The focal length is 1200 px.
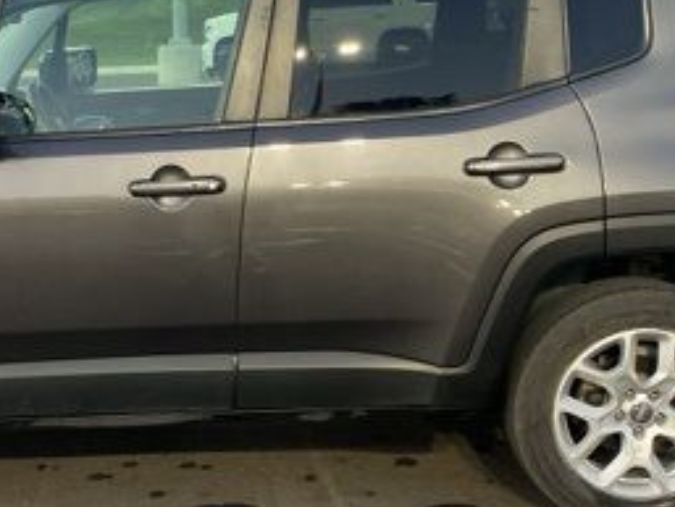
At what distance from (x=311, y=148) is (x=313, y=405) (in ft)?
2.57

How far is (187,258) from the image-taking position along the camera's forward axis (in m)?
3.48

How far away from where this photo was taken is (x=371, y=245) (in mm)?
3552

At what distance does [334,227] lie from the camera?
353cm

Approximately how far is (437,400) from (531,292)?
1.42 ft

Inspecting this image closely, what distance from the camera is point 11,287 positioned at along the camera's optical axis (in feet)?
11.3

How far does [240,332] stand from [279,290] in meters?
0.18

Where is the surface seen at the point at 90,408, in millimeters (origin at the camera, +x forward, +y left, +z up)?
(3571, 743, -467)

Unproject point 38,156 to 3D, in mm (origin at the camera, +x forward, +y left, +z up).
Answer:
(3474, 884, 287)

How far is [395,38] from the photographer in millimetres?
3664

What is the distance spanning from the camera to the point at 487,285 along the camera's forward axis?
3602mm

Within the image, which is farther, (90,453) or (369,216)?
(90,453)

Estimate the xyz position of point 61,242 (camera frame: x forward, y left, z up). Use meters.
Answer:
(3.44, 0.80, 0.03)

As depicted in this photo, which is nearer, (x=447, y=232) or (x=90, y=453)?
(x=447, y=232)

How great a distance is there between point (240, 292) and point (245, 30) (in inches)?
31.3

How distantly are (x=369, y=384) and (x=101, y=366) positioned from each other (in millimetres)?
808

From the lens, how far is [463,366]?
12.1 ft

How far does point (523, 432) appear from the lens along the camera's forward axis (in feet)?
12.3

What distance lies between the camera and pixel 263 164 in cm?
350

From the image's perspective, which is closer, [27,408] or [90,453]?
[27,408]

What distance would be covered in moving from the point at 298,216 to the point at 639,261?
1113 millimetres
